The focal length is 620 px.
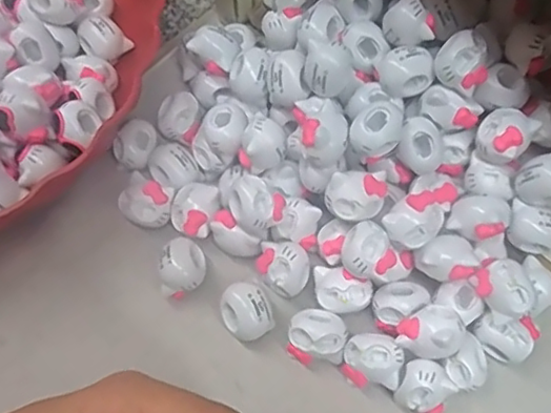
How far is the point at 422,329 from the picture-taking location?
24.6cm

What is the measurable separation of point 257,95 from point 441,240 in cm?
11.5

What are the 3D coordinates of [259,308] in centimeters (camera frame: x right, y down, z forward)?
(-0.7, 4.4, 26.8)

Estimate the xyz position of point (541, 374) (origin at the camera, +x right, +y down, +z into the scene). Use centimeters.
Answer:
(11.9, 7.6, 26.9)

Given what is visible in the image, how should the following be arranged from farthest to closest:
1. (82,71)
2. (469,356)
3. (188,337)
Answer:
(82,71) → (188,337) → (469,356)

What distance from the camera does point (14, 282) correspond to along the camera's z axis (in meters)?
0.293

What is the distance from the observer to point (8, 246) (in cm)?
29.9

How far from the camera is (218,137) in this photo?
284 mm

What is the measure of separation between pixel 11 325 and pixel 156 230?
0.076 meters

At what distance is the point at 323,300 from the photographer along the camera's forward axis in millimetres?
273

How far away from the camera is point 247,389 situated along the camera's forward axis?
265 mm

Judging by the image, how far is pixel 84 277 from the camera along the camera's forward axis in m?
0.295

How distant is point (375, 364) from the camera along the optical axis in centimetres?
25.3

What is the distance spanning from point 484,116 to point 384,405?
135 millimetres

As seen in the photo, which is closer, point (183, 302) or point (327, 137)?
point (327, 137)

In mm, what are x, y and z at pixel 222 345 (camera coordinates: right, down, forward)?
(-24, 62, 278)

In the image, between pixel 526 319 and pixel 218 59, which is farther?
pixel 218 59

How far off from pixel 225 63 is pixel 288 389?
160mm

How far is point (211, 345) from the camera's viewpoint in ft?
0.914

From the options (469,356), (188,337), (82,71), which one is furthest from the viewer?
(82,71)

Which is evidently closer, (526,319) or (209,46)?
(526,319)

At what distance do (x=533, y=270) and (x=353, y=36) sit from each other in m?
0.133

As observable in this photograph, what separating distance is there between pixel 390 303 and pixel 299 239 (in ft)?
0.166
